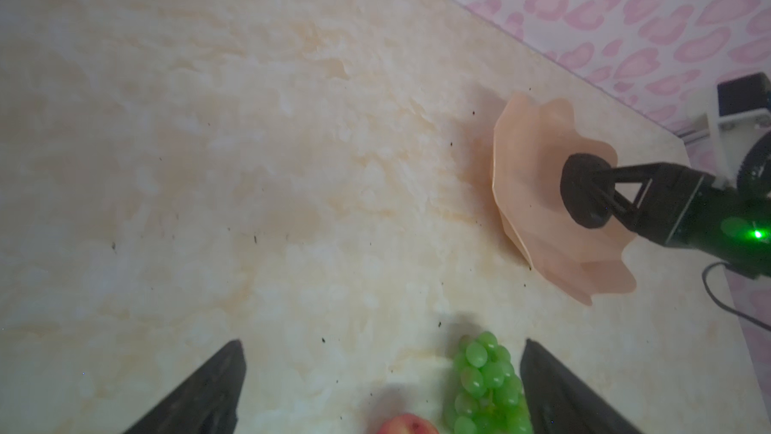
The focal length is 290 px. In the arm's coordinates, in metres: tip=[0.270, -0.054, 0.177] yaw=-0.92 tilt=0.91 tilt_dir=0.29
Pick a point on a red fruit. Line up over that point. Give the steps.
Red fruit: at (406, 433)
Where the gripper would land: (293, 331)
Error right in the image ≈ 0.085 m
Error up in the image ≈ -0.067 m
Image right, in the arm's axes = (cos(yaw), sin(yaw)) = (cos(-0.92), sin(-0.92)) = (0.606, -0.796)
Image up, in the arm's axes = (-sin(yaw), cos(yaw)) = (0.796, 0.606)
Move = error right * image right + error up * image up = 0.085 * (0.606, -0.796) + (-0.067) * (0.796, 0.606) = (-0.002, -0.108) m
New position = tip + move = (0.270, -0.054) + (-0.002, -0.108) = (0.268, -0.162) m
Distance to move = sqrt((-0.002)^2 + (-0.108)^2) = 0.108 m
Lined up already (within 0.02 m)? 0.108 >= 0.02, so no
